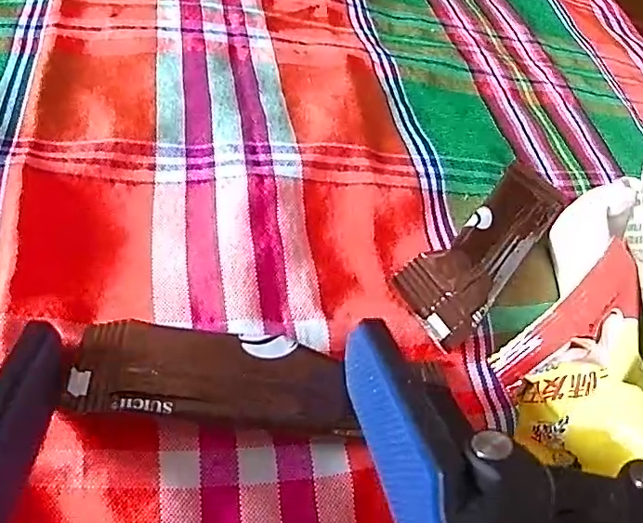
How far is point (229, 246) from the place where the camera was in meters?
0.147

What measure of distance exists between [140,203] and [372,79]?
0.107m

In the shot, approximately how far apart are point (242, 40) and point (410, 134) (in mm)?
70

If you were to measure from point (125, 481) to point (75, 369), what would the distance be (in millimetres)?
26

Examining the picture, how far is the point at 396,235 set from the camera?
0.562 ft

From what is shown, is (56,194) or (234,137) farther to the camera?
(234,137)

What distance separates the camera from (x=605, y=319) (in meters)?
0.118

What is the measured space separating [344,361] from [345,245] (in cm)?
4.3

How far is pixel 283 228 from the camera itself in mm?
155

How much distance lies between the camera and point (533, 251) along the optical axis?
185 mm

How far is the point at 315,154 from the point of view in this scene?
0.573 feet

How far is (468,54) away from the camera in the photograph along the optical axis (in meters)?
0.248

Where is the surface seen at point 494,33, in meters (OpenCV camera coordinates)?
(0.095, -0.113, 0.272)

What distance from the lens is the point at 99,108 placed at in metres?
0.159

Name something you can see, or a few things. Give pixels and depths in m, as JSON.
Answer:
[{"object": "flat brown wrapper", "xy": [211, 376], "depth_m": 0.115}]

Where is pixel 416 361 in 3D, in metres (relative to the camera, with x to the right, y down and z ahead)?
(0.025, 0.026, 0.148)

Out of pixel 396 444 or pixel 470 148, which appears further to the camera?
pixel 470 148

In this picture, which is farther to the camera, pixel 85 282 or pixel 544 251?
pixel 544 251
